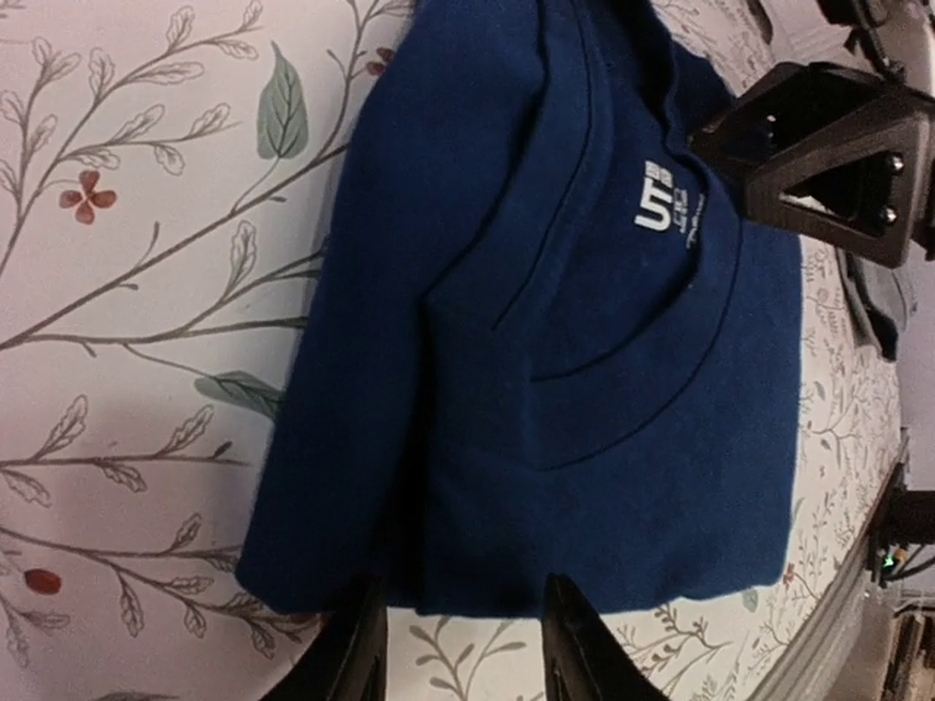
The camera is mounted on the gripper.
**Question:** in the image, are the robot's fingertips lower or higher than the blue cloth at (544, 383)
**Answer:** In the image, the robot's fingertips appear lower than the blue cloth at (544, 383).

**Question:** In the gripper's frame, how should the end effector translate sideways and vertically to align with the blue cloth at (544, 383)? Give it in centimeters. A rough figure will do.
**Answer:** Go 2 cm right and 3 cm up.

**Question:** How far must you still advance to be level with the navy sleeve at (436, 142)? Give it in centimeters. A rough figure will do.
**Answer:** 6 cm or so.

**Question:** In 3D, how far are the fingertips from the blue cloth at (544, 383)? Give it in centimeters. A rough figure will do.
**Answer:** About 5 cm straight-line.

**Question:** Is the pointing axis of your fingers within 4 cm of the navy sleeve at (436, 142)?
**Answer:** No.

